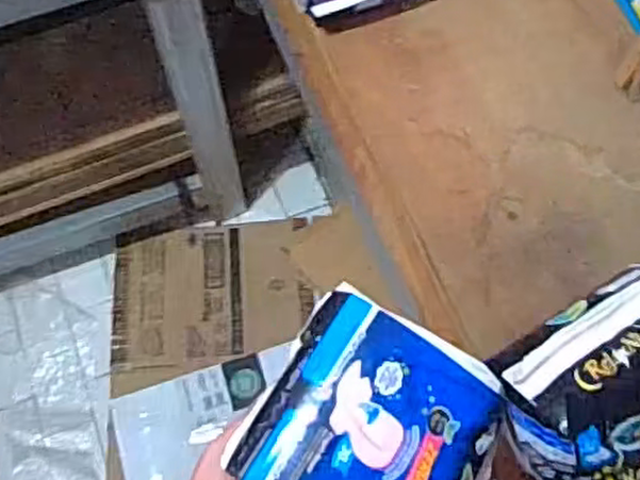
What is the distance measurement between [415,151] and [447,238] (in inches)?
3.83

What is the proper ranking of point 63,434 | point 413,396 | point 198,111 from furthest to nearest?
point 63,434 > point 198,111 > point 413,396

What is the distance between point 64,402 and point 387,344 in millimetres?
1174

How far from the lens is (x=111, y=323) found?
4.940 feet

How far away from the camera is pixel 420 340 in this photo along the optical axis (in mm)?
417

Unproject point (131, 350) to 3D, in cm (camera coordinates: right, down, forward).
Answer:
(-36.6, 21.4, 148.6)

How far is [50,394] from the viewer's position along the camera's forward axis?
1443mm

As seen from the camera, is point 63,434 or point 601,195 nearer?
point 601,195

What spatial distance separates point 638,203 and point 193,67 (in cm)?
67.7

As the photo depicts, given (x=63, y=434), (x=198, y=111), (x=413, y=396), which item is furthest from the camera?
(x=63, y=434)

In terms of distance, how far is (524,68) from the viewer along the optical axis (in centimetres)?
82.8

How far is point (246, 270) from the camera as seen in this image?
154.9 cm

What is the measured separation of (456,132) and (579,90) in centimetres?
15.2

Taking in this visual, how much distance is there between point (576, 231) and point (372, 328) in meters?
0.40

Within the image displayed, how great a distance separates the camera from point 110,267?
1540 millimetres

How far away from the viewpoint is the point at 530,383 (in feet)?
1.35

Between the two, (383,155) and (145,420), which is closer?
(383,155)

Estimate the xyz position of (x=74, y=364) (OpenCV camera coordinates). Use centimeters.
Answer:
(-47.2, 23.8, 147.3)

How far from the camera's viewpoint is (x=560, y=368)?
0.41 m

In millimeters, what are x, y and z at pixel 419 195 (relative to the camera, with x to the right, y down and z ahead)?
(96, -44, 734)

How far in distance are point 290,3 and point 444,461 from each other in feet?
1.88

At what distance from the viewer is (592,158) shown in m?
0.77

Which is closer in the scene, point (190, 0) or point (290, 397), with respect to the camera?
point (290, 397)
